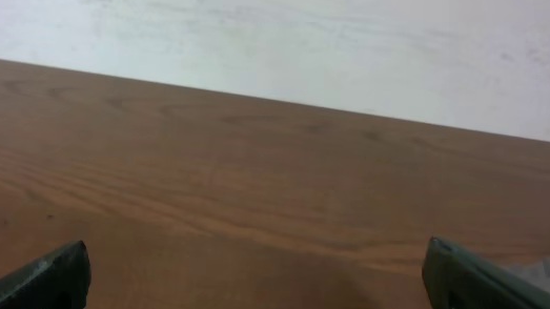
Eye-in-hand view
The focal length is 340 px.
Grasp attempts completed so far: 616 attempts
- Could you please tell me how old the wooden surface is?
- I'm sorry, but I can't tell the age of the wooden surface from a photo.
- What's the depth of the white wall at (267, 18) in this frame? Give it in mm.
- The white wall at (267, 18) sits about 542 mm away.
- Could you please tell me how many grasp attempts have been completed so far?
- 616 attempts
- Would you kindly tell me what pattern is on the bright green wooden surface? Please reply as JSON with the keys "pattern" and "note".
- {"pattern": "wood grain", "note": "The wooden surface is brown, not bright green."}
- Estimate the distance that separates the white wall at (267, 18) and point (535, 261). Give it in mm.
- Roughly 460 mm in a straight line.
- Give the depth of point (535, 261) relative to the camera. Give it in mm.
- Roughly 351 mm from the viewpoint.
- Looking at this photo, would you say point (141, 273) is nearer to the camera than point (87, 182)? True or false?
- true
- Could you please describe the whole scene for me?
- A brown surface with visible wood grain fills most of the view, with a whitish, slightly marked area above it. Dark gripper fingers show at the lower left and lower right corners, and a bit of something grey is visible at the right edge.
